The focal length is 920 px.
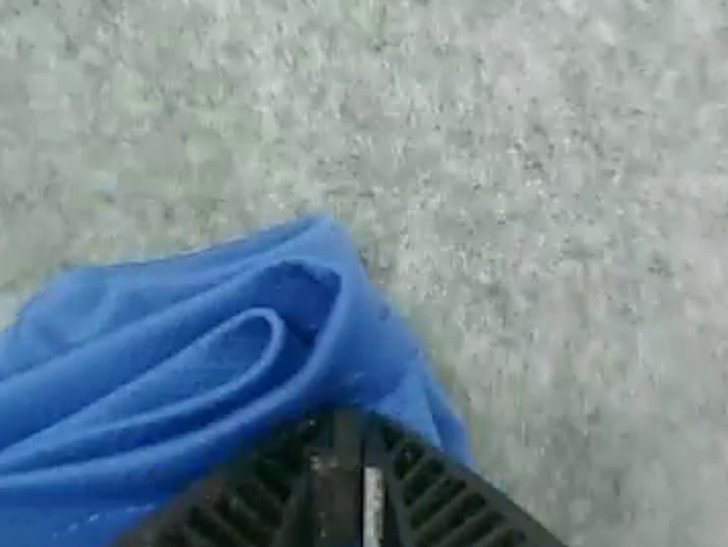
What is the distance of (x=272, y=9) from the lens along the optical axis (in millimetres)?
152

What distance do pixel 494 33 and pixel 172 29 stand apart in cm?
5.5

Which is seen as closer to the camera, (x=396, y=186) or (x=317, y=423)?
(x=317, y=423)

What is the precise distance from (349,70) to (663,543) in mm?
100

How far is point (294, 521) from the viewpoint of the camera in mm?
109

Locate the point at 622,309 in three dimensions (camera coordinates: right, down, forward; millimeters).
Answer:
(47, 6, 164)

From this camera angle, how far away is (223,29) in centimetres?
15.0

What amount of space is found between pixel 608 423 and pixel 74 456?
0.090 m

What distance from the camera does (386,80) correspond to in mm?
156

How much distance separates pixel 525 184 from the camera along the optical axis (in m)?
0.161

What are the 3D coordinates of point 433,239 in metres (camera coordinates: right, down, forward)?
(0.012, -0.006, 0.156)

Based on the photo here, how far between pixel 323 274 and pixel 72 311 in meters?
0.036

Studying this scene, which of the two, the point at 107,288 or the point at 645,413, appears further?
the point at 645,413

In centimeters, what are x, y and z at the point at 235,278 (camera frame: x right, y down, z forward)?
(-1.8, 0.1, 13.2)

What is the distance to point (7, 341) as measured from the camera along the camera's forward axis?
13.2 centimetres

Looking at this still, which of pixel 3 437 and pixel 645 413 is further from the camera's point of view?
pixel 645 413

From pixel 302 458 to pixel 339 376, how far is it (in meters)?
0.015

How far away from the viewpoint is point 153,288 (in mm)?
132

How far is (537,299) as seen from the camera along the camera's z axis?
160 millimetres

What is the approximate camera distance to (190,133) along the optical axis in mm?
147
